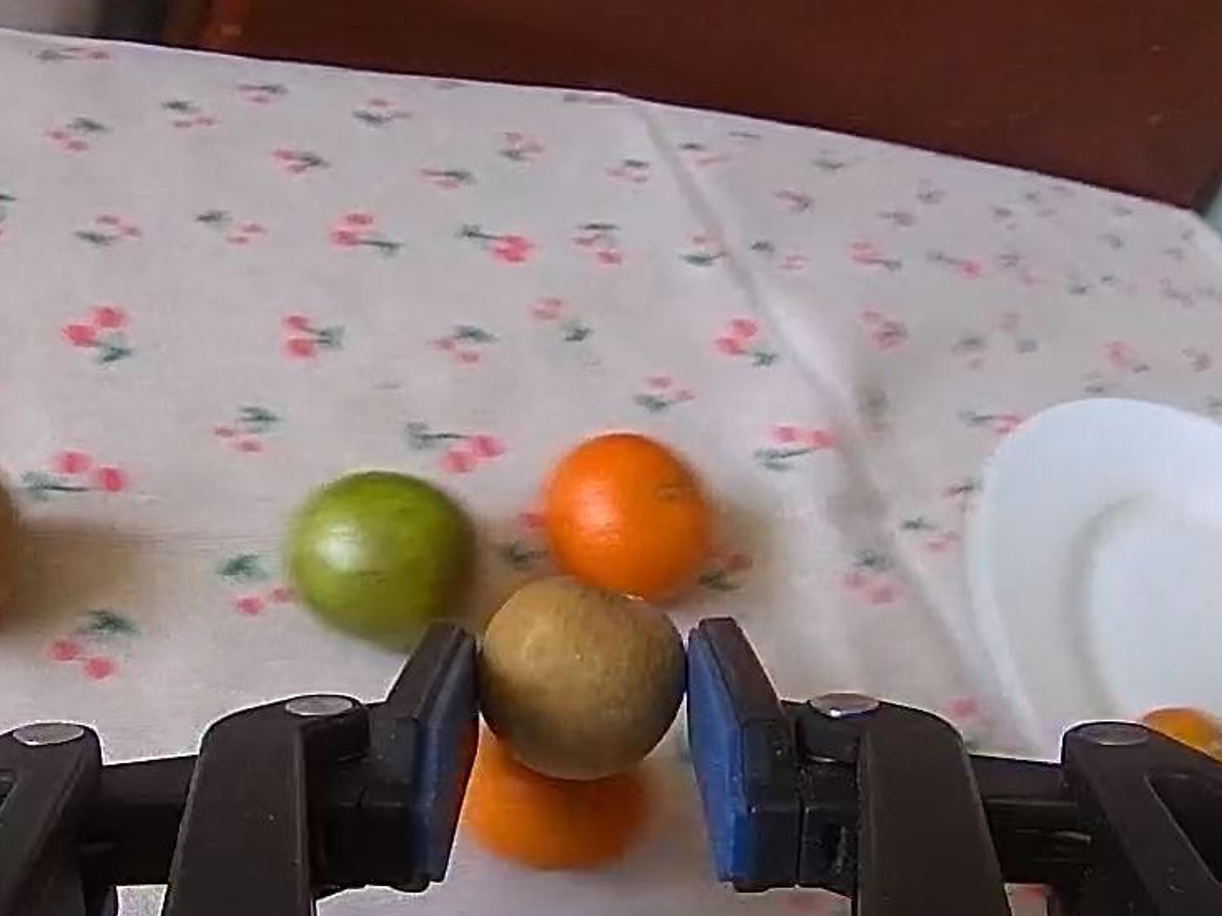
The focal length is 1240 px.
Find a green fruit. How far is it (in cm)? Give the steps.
Location: (379, 556)
Opposite edges: (290, 523), (473, 589)
Size in the image = √((473 - 290)² + (589 - 523)²) = 195 px
True size ≈ 3.2 cm
Distance from the camera = focal length × true size / size in the image = 1240 × 3.2 / 195 = 20.3 cm
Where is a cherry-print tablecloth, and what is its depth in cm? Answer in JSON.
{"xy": [193, 270], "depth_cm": 26.9}
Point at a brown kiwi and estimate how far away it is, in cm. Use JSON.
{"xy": [584, 677], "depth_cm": 14.0}
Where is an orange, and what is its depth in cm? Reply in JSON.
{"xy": [554, 818], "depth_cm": 17.4}
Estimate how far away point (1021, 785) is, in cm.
9.3
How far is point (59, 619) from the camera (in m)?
0.189
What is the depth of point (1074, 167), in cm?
50.0
